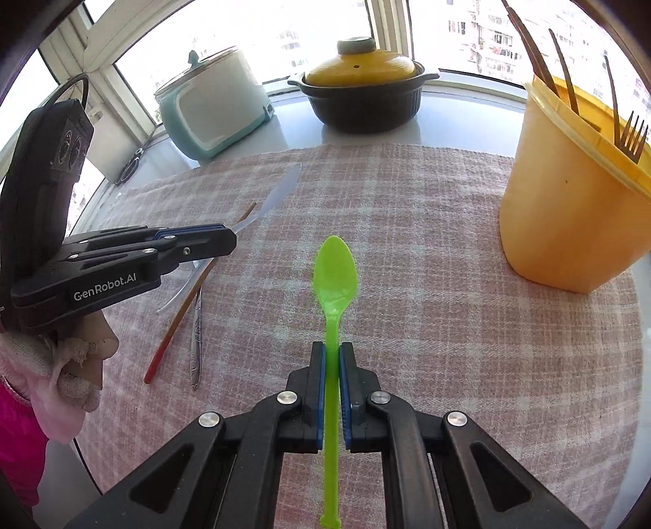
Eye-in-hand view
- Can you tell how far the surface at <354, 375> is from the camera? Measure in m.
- 0.090m
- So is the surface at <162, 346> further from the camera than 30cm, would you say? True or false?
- False
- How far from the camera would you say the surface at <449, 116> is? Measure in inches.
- 10.7in
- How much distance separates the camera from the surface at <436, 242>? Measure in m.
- 0.194m
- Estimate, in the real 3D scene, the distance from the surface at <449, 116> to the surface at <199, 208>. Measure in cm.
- 37.2cm
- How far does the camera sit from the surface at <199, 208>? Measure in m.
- 0.283m
